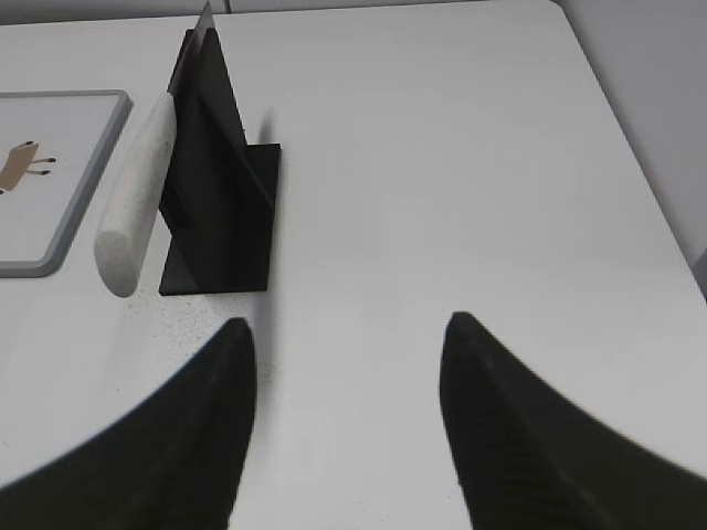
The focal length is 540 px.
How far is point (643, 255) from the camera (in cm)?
39.9
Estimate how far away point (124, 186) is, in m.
0.254
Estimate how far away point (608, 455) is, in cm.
7.0
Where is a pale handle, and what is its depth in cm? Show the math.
Location: (134, 203)
Edges: (115, 187), (160, 199)
Span in pixels = √((160 - 115)² + (199 - 187)²) = 47 px
Physical span ≈ 2.3 cm
Distance = focal length · physical span / span in pixels = 540 · 2.3 / 47 = 26.4 cm
